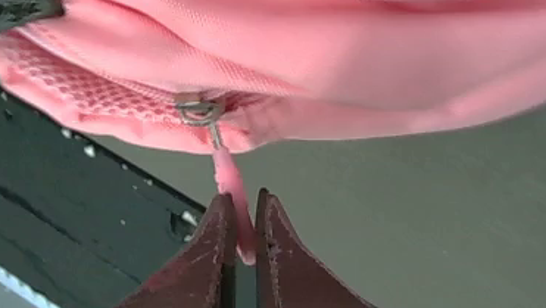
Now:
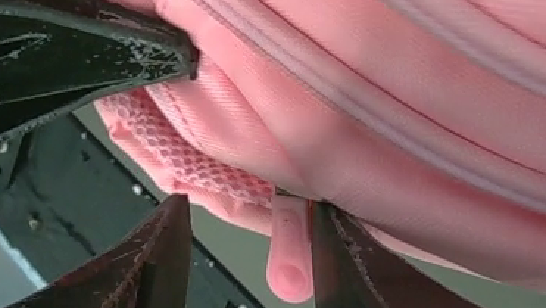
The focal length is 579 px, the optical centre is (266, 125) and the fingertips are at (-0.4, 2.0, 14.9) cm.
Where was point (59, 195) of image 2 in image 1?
out of view
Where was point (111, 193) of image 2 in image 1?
[40, 146]
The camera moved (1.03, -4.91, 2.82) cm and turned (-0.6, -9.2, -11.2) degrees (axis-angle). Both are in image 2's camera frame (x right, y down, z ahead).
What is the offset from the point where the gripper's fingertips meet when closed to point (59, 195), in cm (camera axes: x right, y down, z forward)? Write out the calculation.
Same point in image 1: out of view, so can't triangulate
Depth by eye ≈ 33.6 cm
Right of the camera = (x − centre x) × depth ÷ focal length = (59 − 266) × 33.6 ÷ 579 = -12.0 cm
Down from the camera = (y − centre y) × depth ÷ focal length = (195 − 125) × 33.6 ÷ 579 = 4.1 cm
Offset = (right, down, depth) − fingertips = (-12.0, 4.1, 33.6) − (-0.4, 2.0, 14.9) = (-11.6, 2.1, 18.7) cm
If I closed now, would that point be between the fingertips? no
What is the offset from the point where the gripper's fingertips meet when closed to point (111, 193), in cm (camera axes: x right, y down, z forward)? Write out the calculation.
Same point in image 1: (40, 146)
Lens distortion: small
With the camera's turn undone = (40, 146) rotated by (0.6, 9.2, 11.2) degrees = (142, 106)
Disparity in y = 106 − 193 = -87 px
Pixels from centre = 106 − 125 = -19 px
Depth = (focal length × move down − pixels from centre × move ahead) ÷ disparity = (579 × (-4.91) − (-19) × 2.82) ÷ (-87) = (-2842.89 − (-53.58)) ÷ (-87) = -2789.31 ÷ (-87) = 32.1 cm
Right of the camera = (x − centre x) × depth ÷ focal length = (111 − 266) × 32.1 ÷ 579 = -8.6 cm
Down from the camera = (y − centre y) × depth ÷ focal length = (193 − 125) × 32.1 ÷ 579 = 3.8 cm
Offset = (right, down, depth) − fingertips = (-8.6, 3.8, 32.1) − (-0.4, 2.0, 14.9) = (-8.2, 1.8, 17.2) cm
If I closed now, would that point be between the fingertips? no
